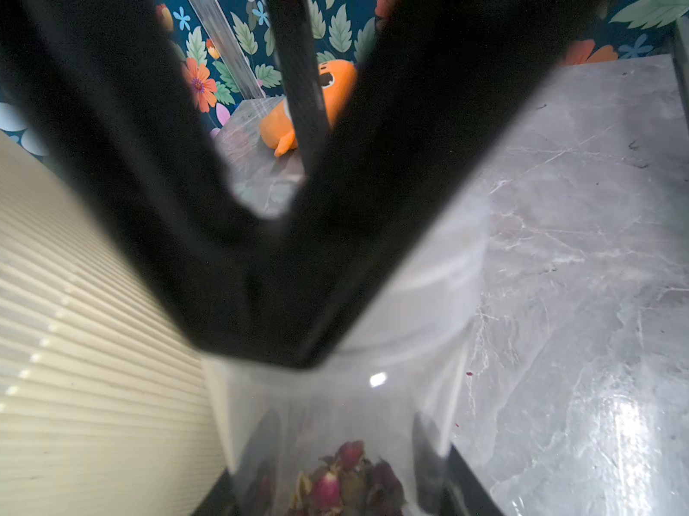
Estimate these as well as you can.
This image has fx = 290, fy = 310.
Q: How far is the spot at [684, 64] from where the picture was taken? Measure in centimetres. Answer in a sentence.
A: Seen from the camera, the spot at [684, 64] lies at a depth of 33.1 cm.
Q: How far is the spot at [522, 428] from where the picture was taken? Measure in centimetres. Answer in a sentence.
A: Seen from the camera, the spot at [522, 428] lies at a depth of 21.0 cm.
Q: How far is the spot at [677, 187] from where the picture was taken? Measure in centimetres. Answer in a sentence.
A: Seen from the camera, the spot at [677, 187] lies at a depth of 26.3 cm.
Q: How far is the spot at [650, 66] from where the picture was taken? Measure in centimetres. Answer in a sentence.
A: Seen from the camera, the spot at [650, 66] lies at a depth of 34.7 cm.
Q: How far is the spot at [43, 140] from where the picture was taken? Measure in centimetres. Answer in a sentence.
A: Seen from the camera, the spot at [43, 140] lies at a depth of 4.0 cm.
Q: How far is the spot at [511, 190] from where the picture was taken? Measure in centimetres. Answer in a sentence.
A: Seen from the camera, the spot at [511, 190] lies at a depth of 32.0 cm.
